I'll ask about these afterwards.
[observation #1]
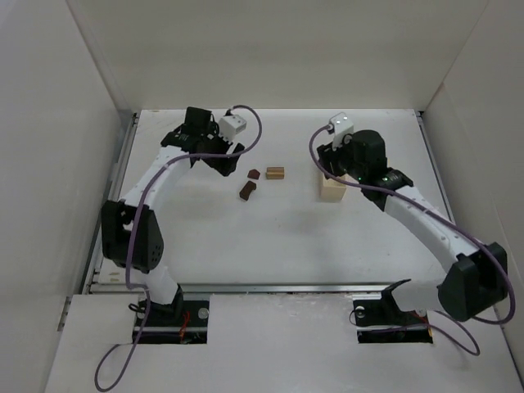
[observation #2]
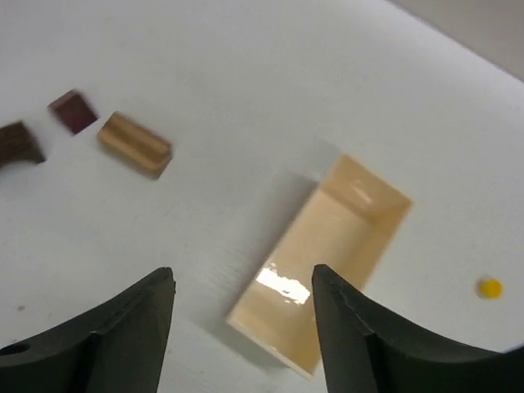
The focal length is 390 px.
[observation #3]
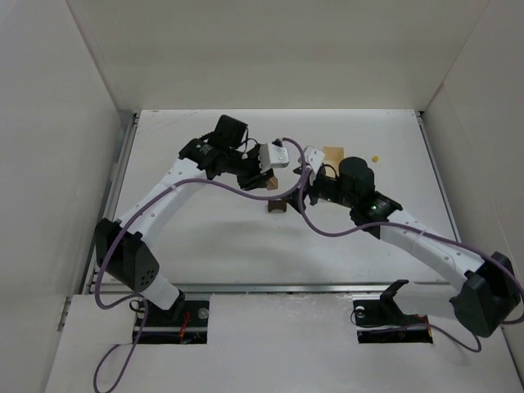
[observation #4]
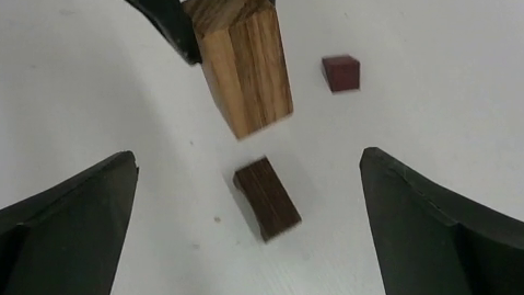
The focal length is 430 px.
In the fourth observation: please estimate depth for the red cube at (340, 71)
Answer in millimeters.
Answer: approximately 416 mm
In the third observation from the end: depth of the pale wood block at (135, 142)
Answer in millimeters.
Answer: approximately 340 mm
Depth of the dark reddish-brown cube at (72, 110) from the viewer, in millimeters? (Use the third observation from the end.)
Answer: approximately 356 mm
